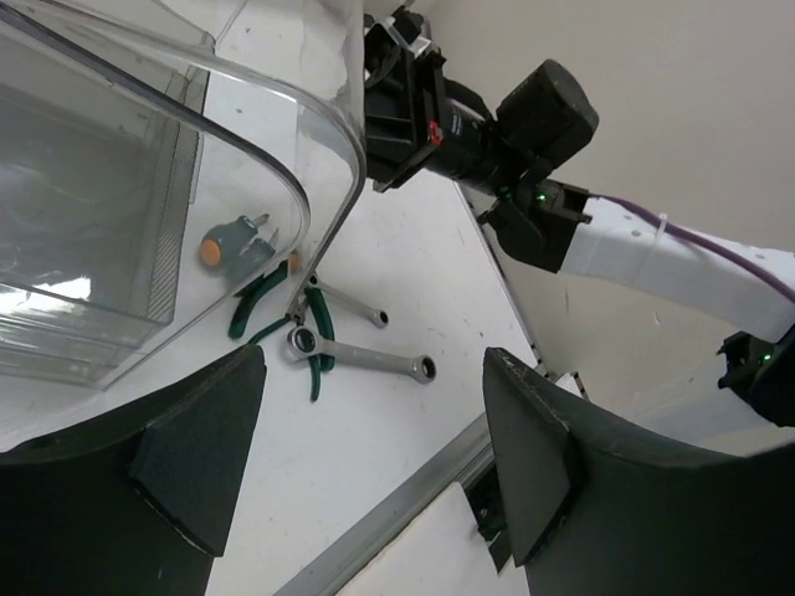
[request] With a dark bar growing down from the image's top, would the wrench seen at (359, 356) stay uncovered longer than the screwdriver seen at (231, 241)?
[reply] yes
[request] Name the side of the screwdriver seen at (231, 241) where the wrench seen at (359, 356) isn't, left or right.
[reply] left
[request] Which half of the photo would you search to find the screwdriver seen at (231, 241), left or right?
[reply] left
